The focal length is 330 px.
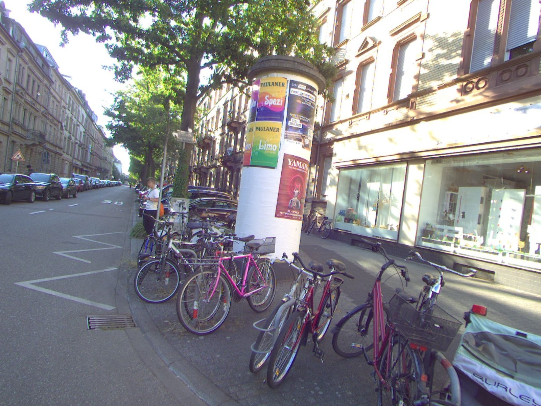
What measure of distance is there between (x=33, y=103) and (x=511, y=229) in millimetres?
45724

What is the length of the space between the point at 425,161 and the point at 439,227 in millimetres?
2048

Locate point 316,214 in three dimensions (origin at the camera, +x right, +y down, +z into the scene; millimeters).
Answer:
(2380, 575, 16871)

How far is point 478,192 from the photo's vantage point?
9.58m

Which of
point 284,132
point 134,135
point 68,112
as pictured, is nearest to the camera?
point 284,132

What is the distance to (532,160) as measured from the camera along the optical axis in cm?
791

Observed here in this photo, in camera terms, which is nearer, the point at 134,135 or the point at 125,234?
the point at 125,234

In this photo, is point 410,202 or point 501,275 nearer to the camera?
point 501,275

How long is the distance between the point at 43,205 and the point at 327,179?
14.7 metres

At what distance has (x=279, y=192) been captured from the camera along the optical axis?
6.45 metres

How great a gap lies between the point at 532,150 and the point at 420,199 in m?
3.33

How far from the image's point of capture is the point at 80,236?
9.68 metres

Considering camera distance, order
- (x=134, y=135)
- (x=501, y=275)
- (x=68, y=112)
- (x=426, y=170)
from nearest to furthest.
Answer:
1. (x=501, y=275)
2. (x=426, y=170)
3. (x=134, y=135)
4. (x=68, y=112)

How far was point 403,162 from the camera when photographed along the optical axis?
446 inches

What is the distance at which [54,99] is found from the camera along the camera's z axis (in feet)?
156

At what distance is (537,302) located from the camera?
652 cm

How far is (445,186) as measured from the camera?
1084 centimetres

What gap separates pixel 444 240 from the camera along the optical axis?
9731mm

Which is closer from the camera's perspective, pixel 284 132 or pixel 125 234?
pixel 284 132

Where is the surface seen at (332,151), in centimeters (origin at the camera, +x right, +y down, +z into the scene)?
(303, -241, 1609)

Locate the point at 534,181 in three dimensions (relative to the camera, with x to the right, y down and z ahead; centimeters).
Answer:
(1009, -78, 1246)

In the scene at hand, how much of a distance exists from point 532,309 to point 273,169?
5408mm

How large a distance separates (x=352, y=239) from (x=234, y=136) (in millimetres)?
22740
